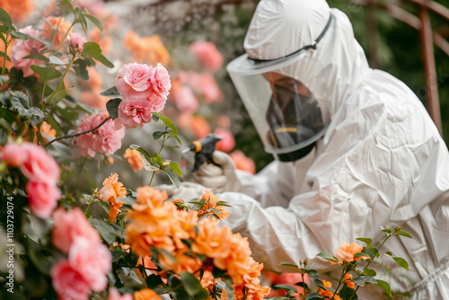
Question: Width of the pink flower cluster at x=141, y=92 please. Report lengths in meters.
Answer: Around 0.09 m.

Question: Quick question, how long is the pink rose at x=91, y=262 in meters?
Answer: Around 0.07 m.

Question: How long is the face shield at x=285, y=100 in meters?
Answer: Around 0.27 m.

